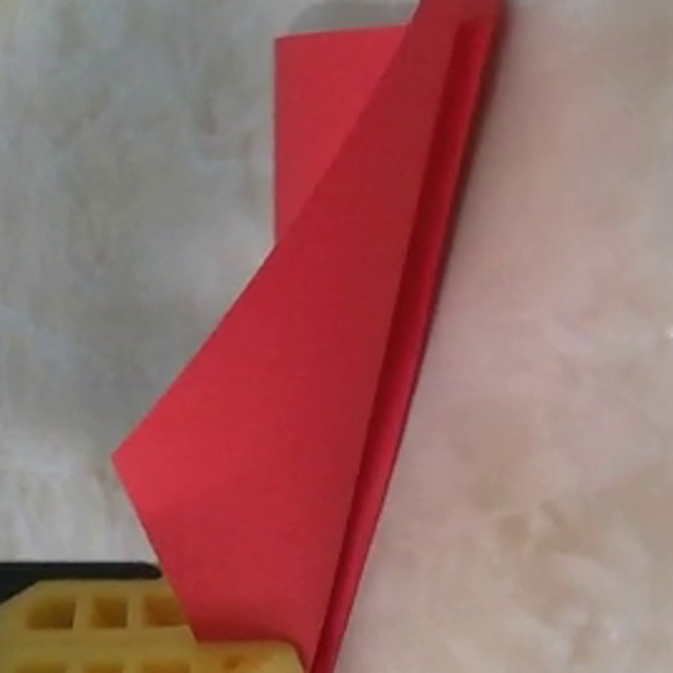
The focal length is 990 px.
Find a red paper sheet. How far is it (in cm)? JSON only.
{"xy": [254, 473], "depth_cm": 17.2}
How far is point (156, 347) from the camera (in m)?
0.28
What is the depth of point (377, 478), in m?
0.20
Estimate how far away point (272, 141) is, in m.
0.22
